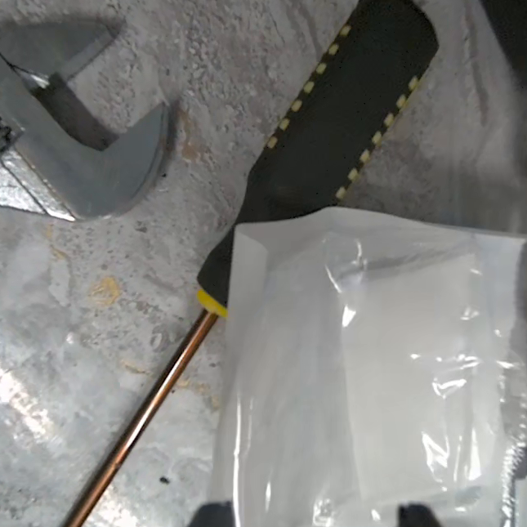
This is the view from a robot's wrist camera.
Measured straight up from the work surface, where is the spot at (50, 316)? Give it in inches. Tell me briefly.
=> Its height is 0.0 in.
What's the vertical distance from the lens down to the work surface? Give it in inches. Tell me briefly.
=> It's 6.6 in up.
